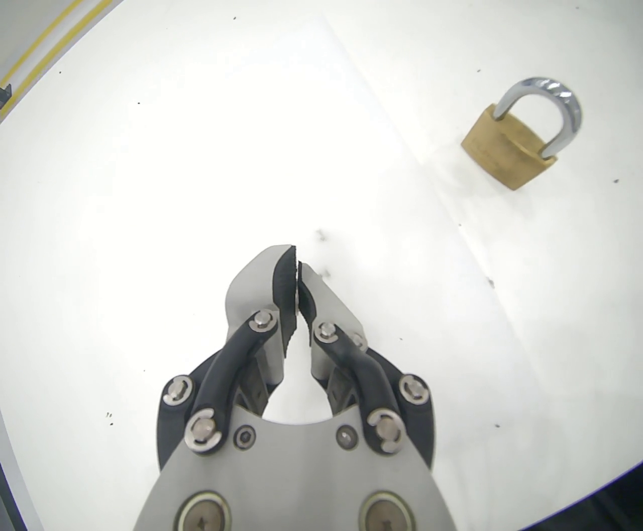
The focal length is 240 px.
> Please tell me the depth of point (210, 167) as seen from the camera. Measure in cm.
approx. 19.5 cm
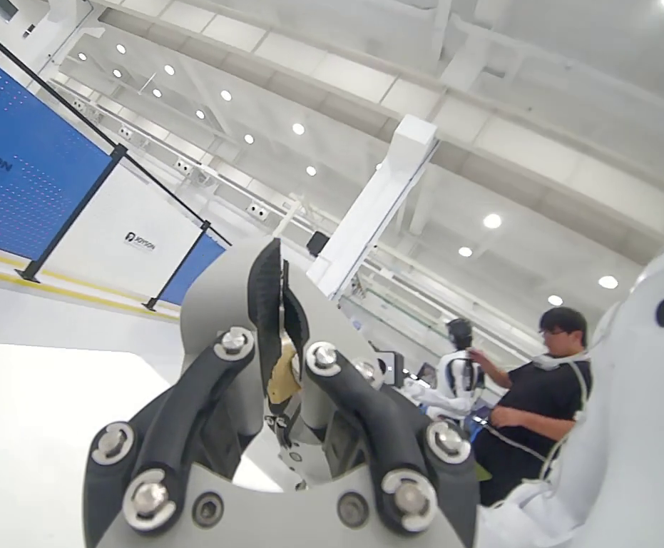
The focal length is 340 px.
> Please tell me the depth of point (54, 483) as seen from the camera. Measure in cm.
approx. 33.2 cm
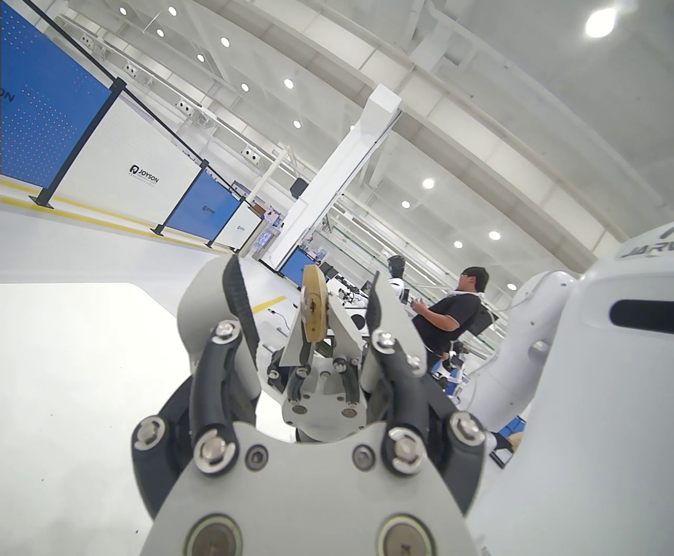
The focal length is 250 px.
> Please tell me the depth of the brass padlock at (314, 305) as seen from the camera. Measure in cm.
approx. 17.3 cm
